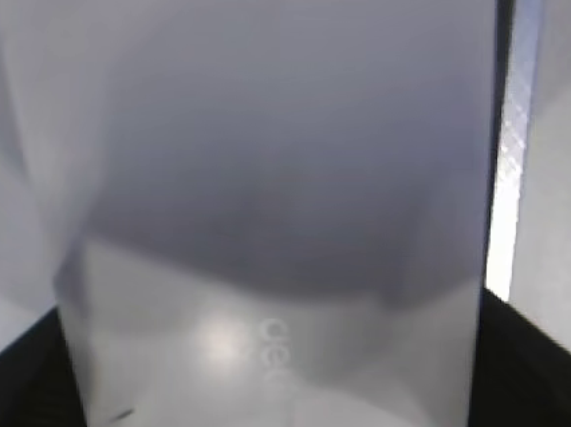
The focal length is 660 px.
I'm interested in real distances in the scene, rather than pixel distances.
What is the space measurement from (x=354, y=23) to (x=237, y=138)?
2.0cm

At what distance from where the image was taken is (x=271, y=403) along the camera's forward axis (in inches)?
3.96

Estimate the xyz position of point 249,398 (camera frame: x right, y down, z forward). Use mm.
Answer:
(-5, 28, 100)

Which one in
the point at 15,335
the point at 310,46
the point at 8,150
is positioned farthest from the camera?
the point at 15,335

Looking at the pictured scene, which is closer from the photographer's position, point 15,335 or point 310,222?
point 310,222

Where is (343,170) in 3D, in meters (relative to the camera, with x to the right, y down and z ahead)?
(0.008, -0.006, 0.085)

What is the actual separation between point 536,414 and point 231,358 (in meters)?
0.04

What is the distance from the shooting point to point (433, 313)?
0.10m

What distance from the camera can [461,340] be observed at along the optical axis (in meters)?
0.10

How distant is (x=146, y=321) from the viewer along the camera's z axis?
3.74 inches

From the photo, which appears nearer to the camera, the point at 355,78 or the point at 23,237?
the point at 355,78

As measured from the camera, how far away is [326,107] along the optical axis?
0.269ft

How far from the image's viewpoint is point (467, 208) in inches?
3.56

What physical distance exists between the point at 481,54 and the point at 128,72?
0.145 ft

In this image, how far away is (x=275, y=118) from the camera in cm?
8.2

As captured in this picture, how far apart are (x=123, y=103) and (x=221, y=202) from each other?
0.02m

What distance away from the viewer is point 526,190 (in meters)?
0.14

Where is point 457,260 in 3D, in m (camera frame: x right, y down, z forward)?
(0.024, 0.007, 0.094)

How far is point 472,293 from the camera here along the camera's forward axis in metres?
0.10

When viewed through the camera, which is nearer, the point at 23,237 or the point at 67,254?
the point at 67,254

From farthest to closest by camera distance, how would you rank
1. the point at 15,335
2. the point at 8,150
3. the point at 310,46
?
the point at 15,335, the point at 8,150, the point at 310,46
